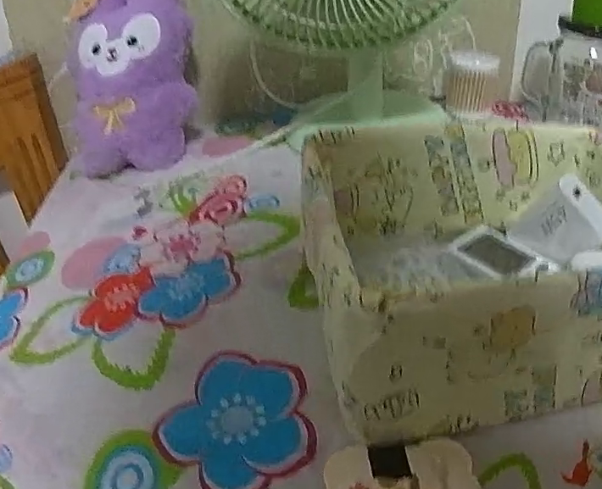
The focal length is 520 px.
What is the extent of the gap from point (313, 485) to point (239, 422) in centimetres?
5.5

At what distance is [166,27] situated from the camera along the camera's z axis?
0.49m

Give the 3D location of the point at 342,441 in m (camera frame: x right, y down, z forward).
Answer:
(0.020, 0.096, 0.241)

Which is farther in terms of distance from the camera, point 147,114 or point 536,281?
point 147,114

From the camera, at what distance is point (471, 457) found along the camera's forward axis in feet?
0.73

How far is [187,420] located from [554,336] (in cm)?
18.8

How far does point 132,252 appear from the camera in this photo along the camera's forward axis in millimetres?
405

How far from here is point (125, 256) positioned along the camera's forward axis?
0.40m

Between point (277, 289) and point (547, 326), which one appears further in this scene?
point (277, 289)

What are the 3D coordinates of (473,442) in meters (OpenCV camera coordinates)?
(0.084, 0.095, 0.229)

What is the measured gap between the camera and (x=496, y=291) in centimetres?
17.5

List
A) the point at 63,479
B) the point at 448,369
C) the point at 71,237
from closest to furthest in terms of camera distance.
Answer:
the point at 448,369 → the point at 63,479 → the point at 71,237

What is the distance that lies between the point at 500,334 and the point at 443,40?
0.51m

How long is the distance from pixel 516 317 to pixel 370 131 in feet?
0.52

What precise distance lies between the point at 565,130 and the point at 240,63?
393mm

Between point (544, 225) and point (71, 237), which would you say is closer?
point (544, 225)

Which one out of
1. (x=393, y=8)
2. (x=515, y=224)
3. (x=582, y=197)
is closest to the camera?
(x=582, y=197)

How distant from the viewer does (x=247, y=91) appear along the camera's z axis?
60.8 centimetres

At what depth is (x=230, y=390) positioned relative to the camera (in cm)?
27.7

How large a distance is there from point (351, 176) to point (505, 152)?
0.10m

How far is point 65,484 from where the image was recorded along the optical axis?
237mm

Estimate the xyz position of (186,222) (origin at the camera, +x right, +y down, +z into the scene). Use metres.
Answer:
(-0.094, -0.021, 0.429)

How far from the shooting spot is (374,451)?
0.22 metres
